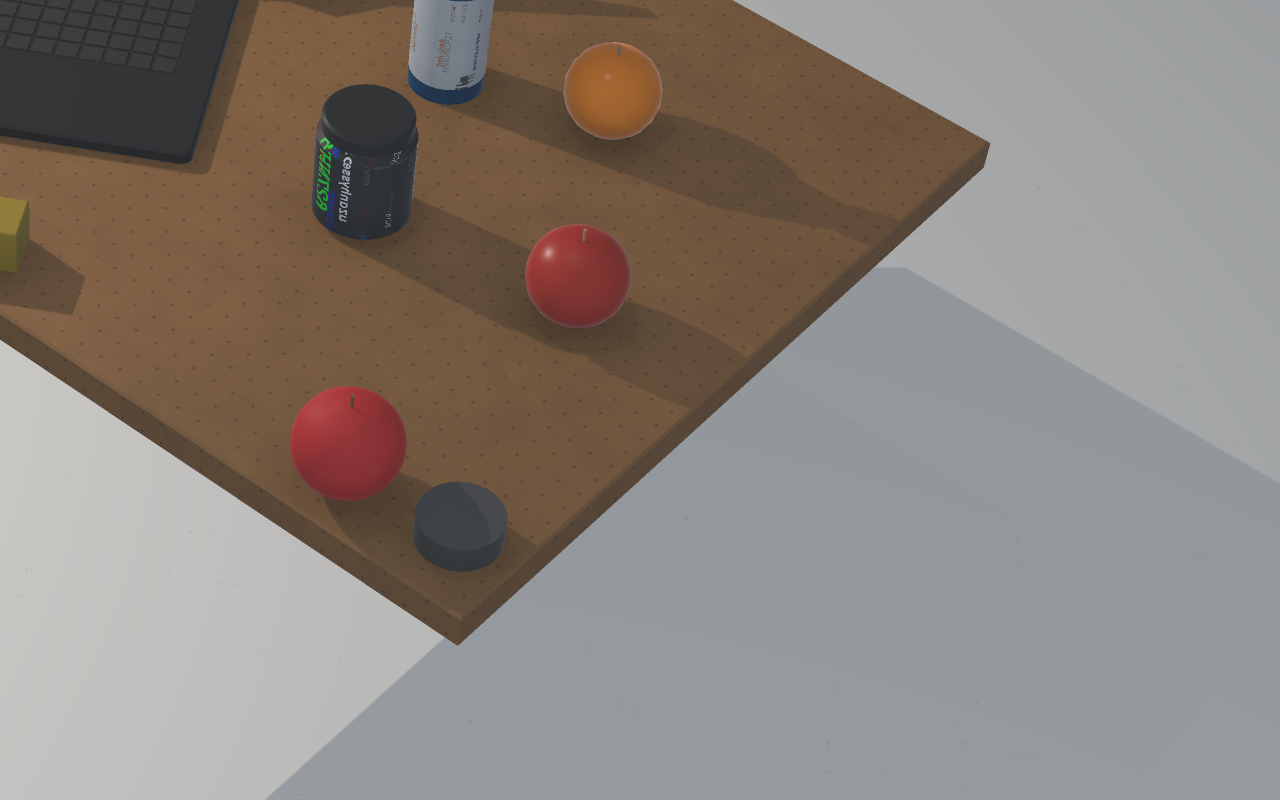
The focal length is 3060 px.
Question: Is the cylinder at (460, 526) less than 4ft away from where the picture was taken? True or false?
Answer: false

Question: Find the real distance, not the image one, between the jar at (365, 162) and the cylinder at (460, 526). Report lengths in feet. Leave out the unit.
Answer: 1.0

Question: The jar at (365, 162): more than 3ft from the lens or not? True or false?
Answer: true

Question: Please tell me the depth of pixel (655, 100) as seen from the camera. Report lengths in feet. Leave out the unit.
Answer: 7.8

Question: How much distance lies between pixel (165, 2) and pixel (158, 50), point to point? Report lengths in feet. Leave out the unit.
Answer: 0.2

Question: what depth is pixel (158, 50) at
Report lengths in feet. Leave out the unit.
Answer: 7.8

Question: Depth of pixel (87, 513) from the viewer? Report lengths in feet. Leave out the unit.
Answer: 9.9

